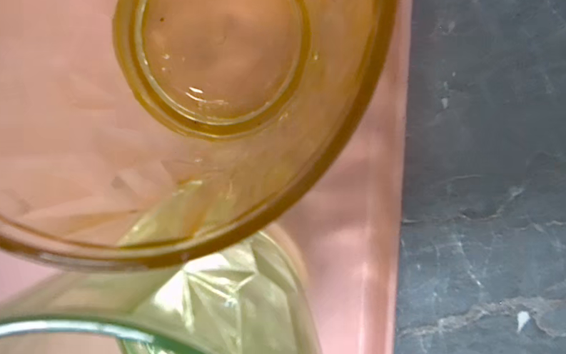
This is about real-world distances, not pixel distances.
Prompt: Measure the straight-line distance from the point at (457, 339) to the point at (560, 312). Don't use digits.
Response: four centimetres

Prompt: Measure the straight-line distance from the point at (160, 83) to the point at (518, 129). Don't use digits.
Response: twelve centimetres

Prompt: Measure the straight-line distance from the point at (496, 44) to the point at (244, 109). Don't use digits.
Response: nine centimetres

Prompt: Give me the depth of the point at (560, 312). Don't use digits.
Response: seventeen centimetres

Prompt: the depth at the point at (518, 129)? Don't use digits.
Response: sixteen centimetres

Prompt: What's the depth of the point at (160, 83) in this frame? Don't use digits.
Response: sixteen centimetres

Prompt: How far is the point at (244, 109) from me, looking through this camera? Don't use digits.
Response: sixteen centimetres

